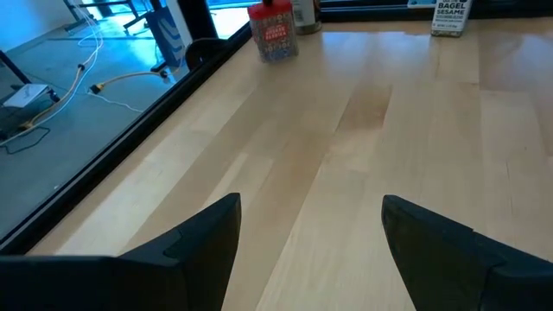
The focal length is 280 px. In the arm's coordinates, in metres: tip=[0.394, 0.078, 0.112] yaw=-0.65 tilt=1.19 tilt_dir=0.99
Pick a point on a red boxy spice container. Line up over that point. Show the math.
Red boxy spice container: pixel (271, 18)
Where the gripper would land: below the picture
Error right in the picture ≈ -0.029 m
Error up in the picture ≈ 0.382 m
Picture right, in the arm's axes = (cos(yaw), sin(yaw)) = (cos(-0.65), sin(-0.65)) = (0.796, -0.605)
Picture up, in the arm's axes = (-sin(yaw), cos(yaw)) = (0.605, 0.796)
Move = error right × picture right + error up × picture up = -0.029 × (0.796, -0.605) + 0.382 × (0.605, 0.796) = (0.208, 0.322) m
New position = tip + move = (0.394, 0.078) + (0.208, 0.322) = (0.602, 0.400) m
Distance to move = √(0.208² + 0.322²) = 0.383 m
Lined up already (within 0.02 m)? 0.383 ≥ 0.02, so no
